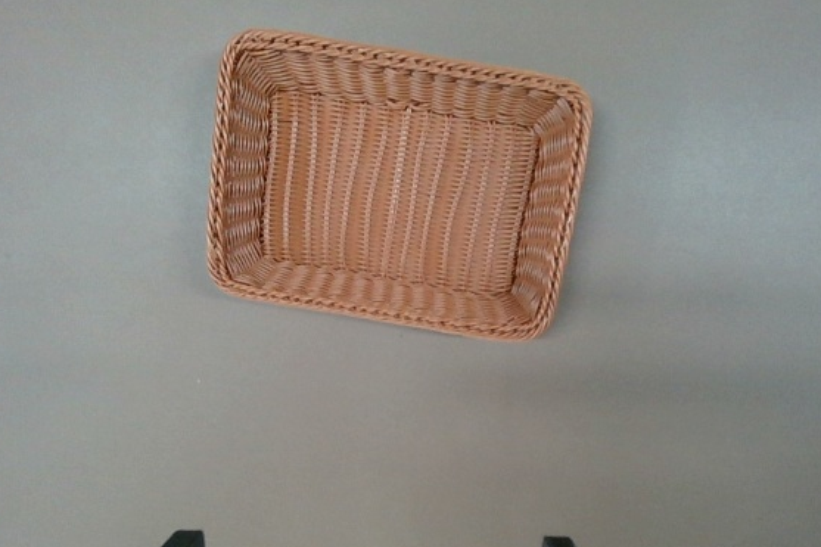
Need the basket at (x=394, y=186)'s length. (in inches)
About 13.6 in
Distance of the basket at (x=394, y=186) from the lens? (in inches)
About 23.4 in
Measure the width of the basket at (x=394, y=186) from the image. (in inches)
About 9.7 in
